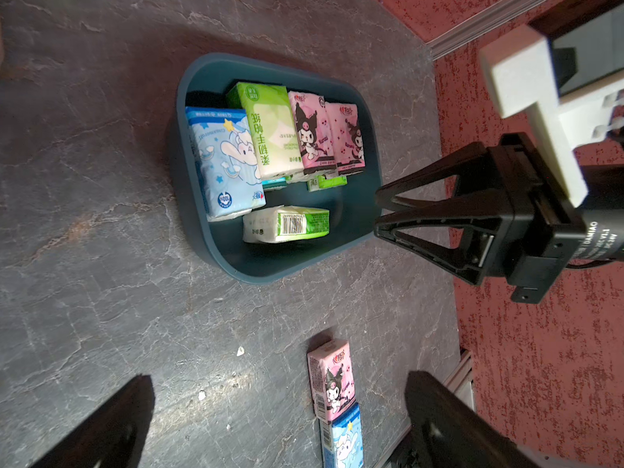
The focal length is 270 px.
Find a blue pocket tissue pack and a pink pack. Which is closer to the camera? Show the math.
Blue pocket tissue pack: at (221, 141), depth ≈ 19.3 cm
Pink pack: at (332, 381), depth ≈ 30.7 cm
Comparison: 19.3 < 30.7
Closer to the camera: blue pocket tissue pack
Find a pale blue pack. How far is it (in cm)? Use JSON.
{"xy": [340, 434], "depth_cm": 31.2}
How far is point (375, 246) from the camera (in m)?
0.437
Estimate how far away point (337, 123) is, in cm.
29.0
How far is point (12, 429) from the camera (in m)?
0.161
